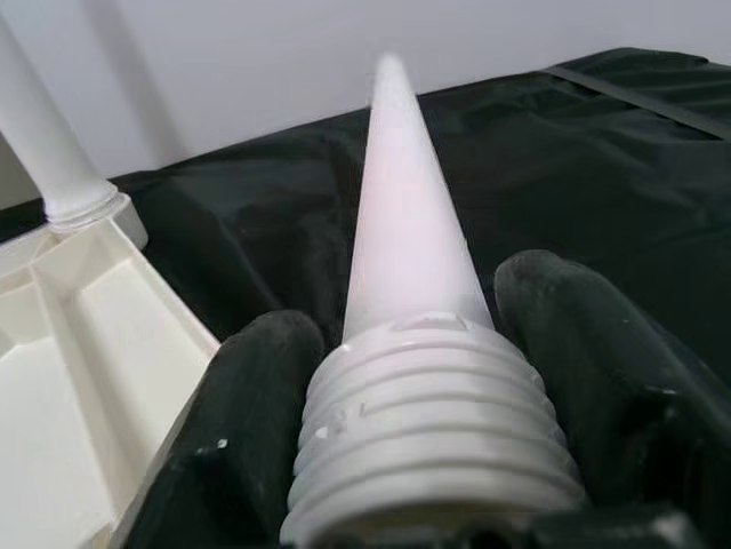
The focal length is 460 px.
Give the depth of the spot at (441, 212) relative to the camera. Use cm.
12.3 centimeters
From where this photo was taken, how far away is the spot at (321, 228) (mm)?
302 millimeters
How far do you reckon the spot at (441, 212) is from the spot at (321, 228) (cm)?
18.6 centimeters
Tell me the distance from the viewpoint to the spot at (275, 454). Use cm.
6.5 centimeters
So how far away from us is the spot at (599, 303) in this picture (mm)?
66 millimeters
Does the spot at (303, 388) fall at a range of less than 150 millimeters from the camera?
yes
